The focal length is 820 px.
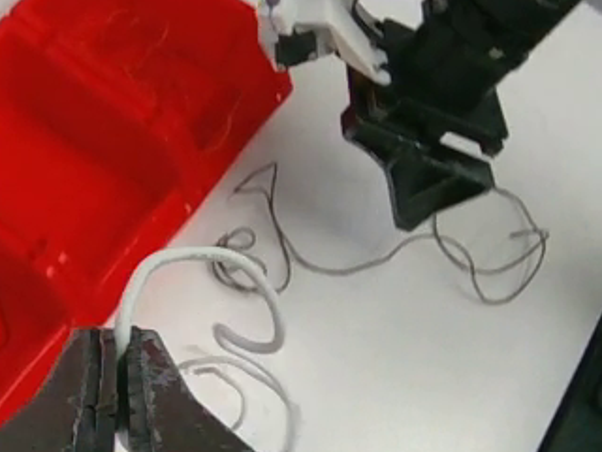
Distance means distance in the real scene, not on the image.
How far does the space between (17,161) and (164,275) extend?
0.135 metres

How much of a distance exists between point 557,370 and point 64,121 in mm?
407

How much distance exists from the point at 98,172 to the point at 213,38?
13.2 cm

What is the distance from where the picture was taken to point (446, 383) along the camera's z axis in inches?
24.26

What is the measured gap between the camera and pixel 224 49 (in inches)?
24.16

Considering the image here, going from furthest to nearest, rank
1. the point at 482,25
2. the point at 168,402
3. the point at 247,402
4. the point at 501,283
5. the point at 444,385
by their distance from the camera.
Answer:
the point at 501,283
the point at 444,385
the point at 247,402
the point at 482,25
the point at 168,402

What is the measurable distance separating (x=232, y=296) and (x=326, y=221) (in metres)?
0.099

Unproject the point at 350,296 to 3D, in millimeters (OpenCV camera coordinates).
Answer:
(33, 53, 617)

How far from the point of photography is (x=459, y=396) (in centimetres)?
61.5

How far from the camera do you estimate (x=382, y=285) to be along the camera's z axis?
2.066 feet

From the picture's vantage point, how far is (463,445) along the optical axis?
60.1 cm

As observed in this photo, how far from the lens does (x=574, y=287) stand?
68.6cm

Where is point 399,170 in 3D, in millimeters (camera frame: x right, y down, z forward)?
(56, -33, 518)

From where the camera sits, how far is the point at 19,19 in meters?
0.523

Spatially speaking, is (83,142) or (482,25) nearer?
(482,25)

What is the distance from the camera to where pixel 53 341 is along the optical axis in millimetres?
485

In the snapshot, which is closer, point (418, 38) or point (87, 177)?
point (418, 38)

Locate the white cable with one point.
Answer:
(190,255)
